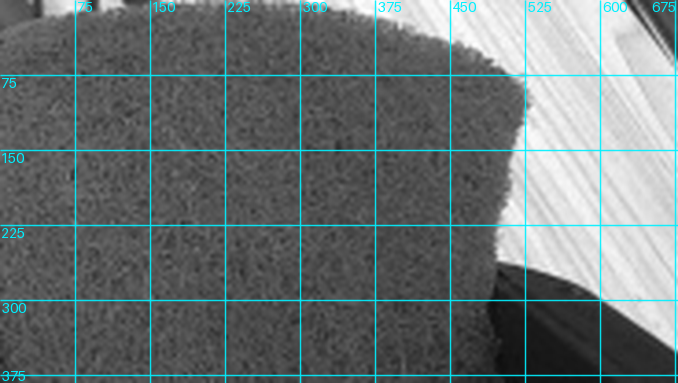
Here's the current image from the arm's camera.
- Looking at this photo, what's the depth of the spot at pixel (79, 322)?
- about 3.2 inches
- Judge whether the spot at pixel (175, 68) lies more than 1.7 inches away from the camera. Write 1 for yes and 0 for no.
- 1
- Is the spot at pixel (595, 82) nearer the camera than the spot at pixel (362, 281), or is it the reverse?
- the spot at pixel (362, 281)
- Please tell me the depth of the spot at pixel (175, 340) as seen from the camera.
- about 3.2 inches
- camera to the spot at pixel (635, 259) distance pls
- about 11.7 inches
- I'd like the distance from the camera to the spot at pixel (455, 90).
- about 3.9 inches
